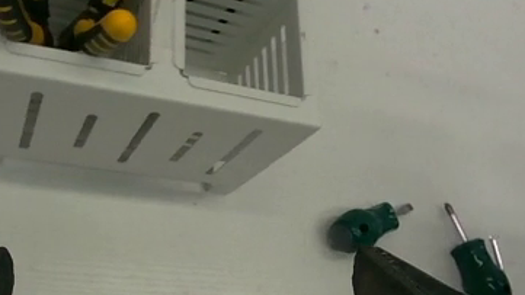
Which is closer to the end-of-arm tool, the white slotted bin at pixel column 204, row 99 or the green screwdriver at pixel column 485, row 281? white slotted bin
